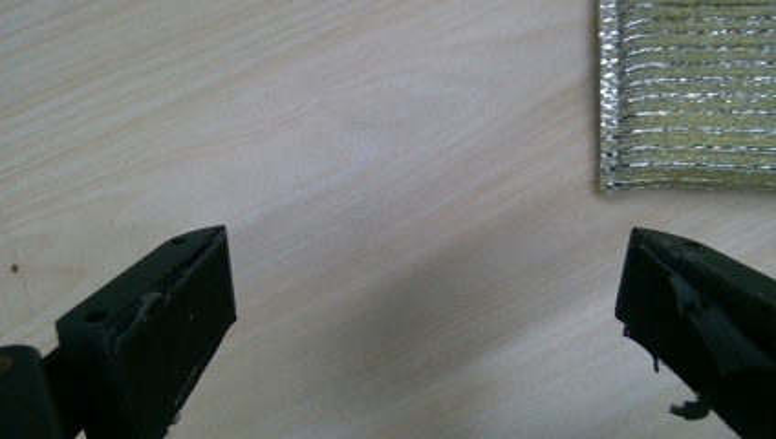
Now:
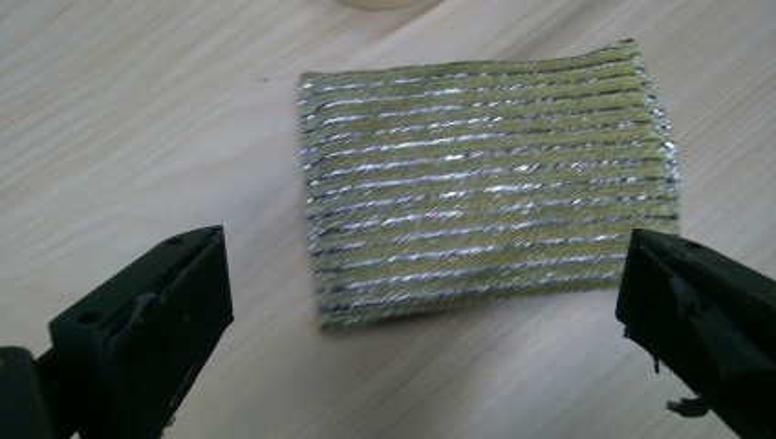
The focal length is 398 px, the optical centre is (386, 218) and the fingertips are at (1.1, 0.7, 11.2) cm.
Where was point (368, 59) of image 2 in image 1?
out of view
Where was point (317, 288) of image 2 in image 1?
[602, 150]
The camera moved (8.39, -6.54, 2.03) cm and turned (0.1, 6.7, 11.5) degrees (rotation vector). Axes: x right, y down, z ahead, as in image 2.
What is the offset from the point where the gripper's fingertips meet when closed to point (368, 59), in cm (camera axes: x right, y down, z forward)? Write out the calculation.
Same point in image 1: out of view, so can't triangulate
Depth by eye ≈ 16.0 cm
Right of the camera = (x - centre x) · depth / focal length = (368 - 386) · 16.0 / 398 = -0.7 cm
Down from the camera = (y - centre y) · depth / focal length = (59 - 218) · 16.0 / 398 = -6.4 cm
From the fingertips = (right, down, depth) - fingertips = (-0.7, -6.4, 16.0) - (1.1, 0.7, 11.2) = (-1.8, -7.1, 4.8) cm
Would the fingertips close on that exact spot? no
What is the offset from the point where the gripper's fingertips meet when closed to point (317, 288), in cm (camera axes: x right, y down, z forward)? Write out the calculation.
Same point in image 1: (602, 150)
Lens distortion: small
Corrected for the turn = (602, 150) rotated by (-0.1, -6.7, -11.5) degrees = (529, 119)
Parallax in x = 529 - 317 = 212 px
Pixels from centre = 529 - 386 = 143 px
Depth = (focal length · move right - pixels from centre · move ahead) / parallax = (398 · 8.39 - 143 · 2.03) / 212 = (3339.22 - 290.29) / 212 = 3048.93 / 212 = 14.4 cm
Right of the camera = (x - centre x) · depth / focal length = (317 - 386) · 14.4 / 398 = -2.5 cm
Down from the camera = (y - centre y) · depth / focal length = (288 - 218) · 14.4 / 398 = 2.5 cm
From the fingertips = (right, down, depth) - fingertips = (-2.5, 2.5, 14.4) - (1.1, 0.7, 11.2) = (-3.6, 1.8, 3.2) cm
Would the fingertips close on that exact spot? no
